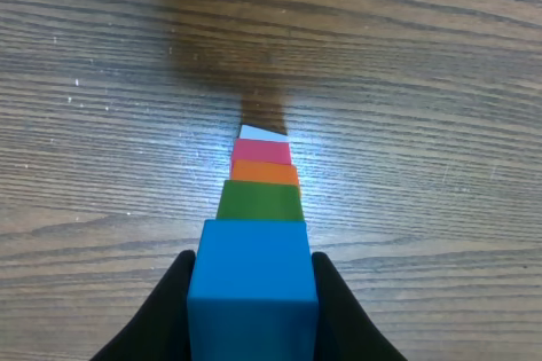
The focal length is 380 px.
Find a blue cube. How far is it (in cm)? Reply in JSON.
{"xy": [253, 298], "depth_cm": 7.7}
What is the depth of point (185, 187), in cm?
21.7
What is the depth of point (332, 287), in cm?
8.1
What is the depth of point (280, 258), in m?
0.086
